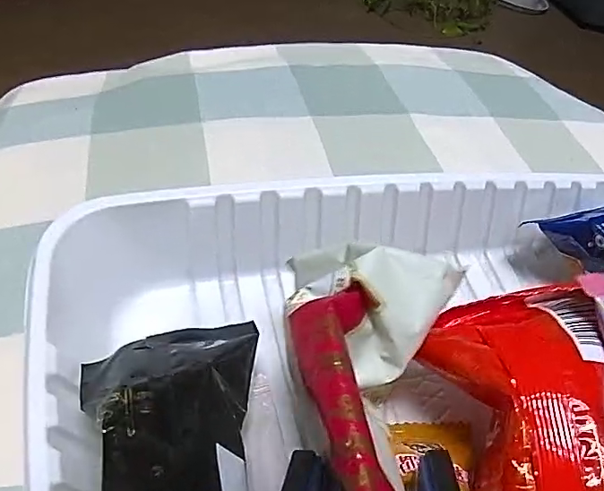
Input: Camera-to-point [591, 163] range? Report lengths in mm.
Output: 285 mm
Input: If I'm looking through this camera, how far away is point [515, 204]? Report lengths in mm.
Output: 217 mm
Input: Let me know the depth of point [189, 90]. Report lengths in mm.
Output: 284 mm
